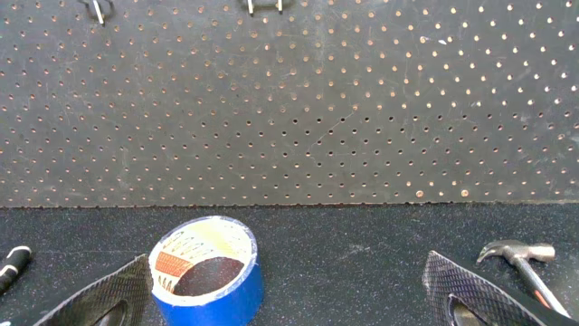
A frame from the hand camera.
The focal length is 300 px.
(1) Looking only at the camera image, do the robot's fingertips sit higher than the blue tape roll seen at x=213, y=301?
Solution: Yes
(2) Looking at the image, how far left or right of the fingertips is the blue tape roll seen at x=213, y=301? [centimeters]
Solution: 5.2 centimetres to the left
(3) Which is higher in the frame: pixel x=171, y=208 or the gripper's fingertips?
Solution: Pixel x=171, y=208
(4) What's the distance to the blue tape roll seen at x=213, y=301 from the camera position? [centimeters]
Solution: Approximately 20.4 centimetres
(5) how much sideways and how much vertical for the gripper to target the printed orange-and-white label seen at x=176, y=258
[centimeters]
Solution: 10.3 centimetres to the left and 12.7 centimetres down
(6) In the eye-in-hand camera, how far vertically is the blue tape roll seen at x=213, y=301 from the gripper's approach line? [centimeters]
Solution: 10.6 centimetres down
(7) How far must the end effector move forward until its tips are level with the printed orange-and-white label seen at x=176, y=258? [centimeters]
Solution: Approximately 12.0 centimetres
